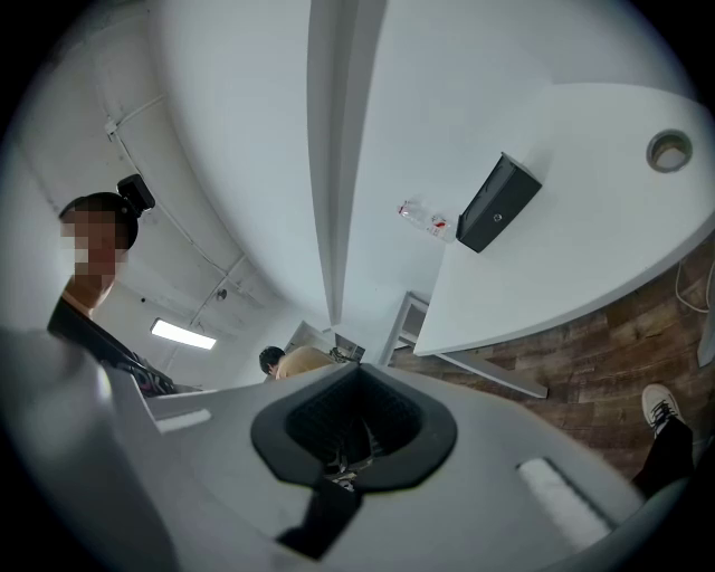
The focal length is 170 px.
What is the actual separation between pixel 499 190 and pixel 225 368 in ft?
14.47

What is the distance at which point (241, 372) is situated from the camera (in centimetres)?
278.2

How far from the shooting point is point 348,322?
109.74 inches

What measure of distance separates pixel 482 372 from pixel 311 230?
3.654 ft

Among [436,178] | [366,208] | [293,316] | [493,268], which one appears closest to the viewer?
[493,268]

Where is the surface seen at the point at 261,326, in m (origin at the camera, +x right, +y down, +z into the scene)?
(-2.051, 0.931, 3.212)

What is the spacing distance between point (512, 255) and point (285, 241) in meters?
1.43

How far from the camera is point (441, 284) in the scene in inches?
24.20

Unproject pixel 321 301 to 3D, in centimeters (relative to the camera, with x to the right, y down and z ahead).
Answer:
(-48.8, 23.6, 211.5)

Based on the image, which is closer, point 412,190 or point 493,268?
point 493,268

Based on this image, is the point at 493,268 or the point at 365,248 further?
the point at 365,248

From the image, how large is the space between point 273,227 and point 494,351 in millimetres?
2072

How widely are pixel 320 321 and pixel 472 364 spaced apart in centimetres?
316.7

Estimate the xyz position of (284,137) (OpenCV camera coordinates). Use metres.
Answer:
(-0.324, -0.625, 0.561)

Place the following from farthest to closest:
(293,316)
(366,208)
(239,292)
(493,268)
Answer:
1. (293,316)
2. (239,292)
3. (366,208)
4. (493,268)

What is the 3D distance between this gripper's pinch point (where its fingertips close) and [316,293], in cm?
191.0

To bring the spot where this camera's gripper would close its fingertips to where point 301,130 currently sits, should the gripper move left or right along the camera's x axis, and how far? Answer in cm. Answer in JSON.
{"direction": "left", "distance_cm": 21.8}

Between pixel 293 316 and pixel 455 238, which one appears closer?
pixel 455 238

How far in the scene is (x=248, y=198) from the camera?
1.08 meters

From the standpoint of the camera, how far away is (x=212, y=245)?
1.79 m

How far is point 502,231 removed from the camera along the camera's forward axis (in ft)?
1.11

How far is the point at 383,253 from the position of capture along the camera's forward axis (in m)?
1.09

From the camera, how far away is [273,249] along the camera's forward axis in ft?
5.25

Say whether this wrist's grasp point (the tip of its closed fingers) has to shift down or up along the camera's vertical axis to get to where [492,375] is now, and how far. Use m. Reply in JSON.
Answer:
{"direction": "down", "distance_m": 0.279}

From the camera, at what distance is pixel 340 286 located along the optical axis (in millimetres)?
1830

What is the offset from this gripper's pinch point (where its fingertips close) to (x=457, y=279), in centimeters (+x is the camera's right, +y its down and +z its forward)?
(32.0, -6.2, 39.0)

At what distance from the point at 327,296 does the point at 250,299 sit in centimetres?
209.9
